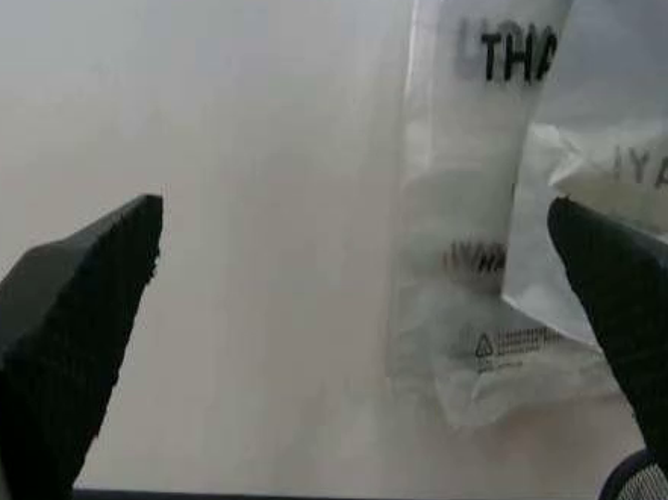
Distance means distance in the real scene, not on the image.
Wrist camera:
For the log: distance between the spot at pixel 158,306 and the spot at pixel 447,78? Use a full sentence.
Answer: The vector from the spot at pixel 158,306 to the spot at pixel 447,78 has a length of 34.1 cm.
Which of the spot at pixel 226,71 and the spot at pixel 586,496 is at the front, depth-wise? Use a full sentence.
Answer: The nearer to the camera, of the spot at pixel 226,71 and the spot at pixel 586,496, is the spot at pixel 226,71.
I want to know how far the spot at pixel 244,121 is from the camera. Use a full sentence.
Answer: Measured from the camera, the spot at pixel 244,121 is 47.5 cm away.
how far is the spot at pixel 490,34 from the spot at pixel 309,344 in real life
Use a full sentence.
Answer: Measured point to point, the spot at pixel 309,344 and the spot at pixel 490,34 are 29.6 cm apart.
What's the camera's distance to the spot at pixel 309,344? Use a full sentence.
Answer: The spot at pixel 309,344 appears at a camera distance of 54.3 cm.
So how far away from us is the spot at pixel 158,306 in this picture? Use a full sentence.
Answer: The range from the camera to the spot at pixel 158,306 is 52.3 cm.
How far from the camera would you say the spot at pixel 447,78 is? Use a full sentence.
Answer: Relative to the camera, the spot at pixel 447,78 sits at a depth of 41.8 cm.
